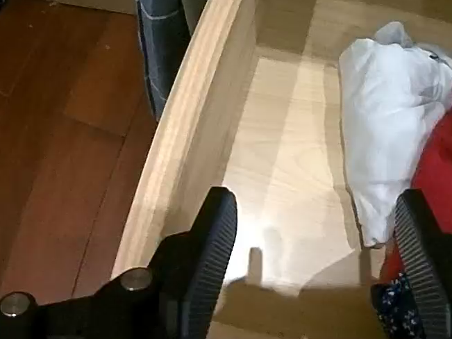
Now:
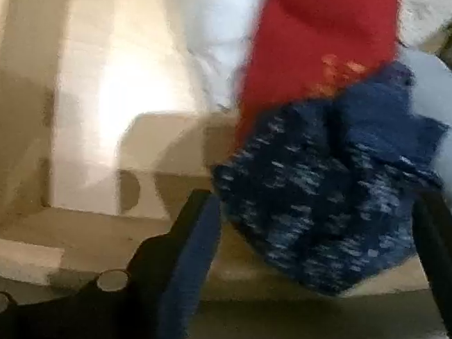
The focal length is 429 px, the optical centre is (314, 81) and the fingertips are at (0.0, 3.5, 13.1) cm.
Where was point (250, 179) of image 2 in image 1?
[410, 293]
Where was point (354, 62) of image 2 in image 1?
out of view
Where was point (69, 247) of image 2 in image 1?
out of view
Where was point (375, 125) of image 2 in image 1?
out of view
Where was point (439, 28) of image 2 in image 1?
out of view
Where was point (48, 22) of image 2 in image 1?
[219, 147]
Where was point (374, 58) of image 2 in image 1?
out of view
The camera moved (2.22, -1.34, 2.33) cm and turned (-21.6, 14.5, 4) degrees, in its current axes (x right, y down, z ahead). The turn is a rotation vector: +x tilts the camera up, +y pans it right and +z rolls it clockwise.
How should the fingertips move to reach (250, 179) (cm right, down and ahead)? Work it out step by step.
In image 1: (410, 293)
Lens distortion: too large to triangulate
Estimated depth ≈ 14.5 cm
Right of the camera = (x − centre x) × depth ÷ focal length = (250 − 314) × 14.5 ÷ 429 = -2.2 cm
Down from the camera = (y − centre y) × depth ÷ focal length = (179 − 81) × 14.5 ÷ 429 = 3.3 cm
Offset = (right, down, depth) − fingertips = (-2.2, 3.3, 14.5) − (0.0, 3.5, 13.1) = (-2.2, -0.2, 1.4) cm
Between the fingers? maybe
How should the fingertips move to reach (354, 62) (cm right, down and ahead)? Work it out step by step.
In image 1: out of view, so can't triangulate
Estimated depth ≈ 17.0 cm
Right of the camera = (x − centre x) × depth ÷ focal length = (354 − 314) × 17.0 ÷ 429 = 1.6 cm
Down from the camera = (y − centre y) × depth ÷ focal length = (62 − 81) × 17.0 ÷ 429 = -0.8 cm
Offset = (right, down, depth) − fingertips = (1.6, -0.8, 17.0) − (0.0, 3.5, 13.1) = (1.6, -4.3, 3.9) cm
Between the fingers? no
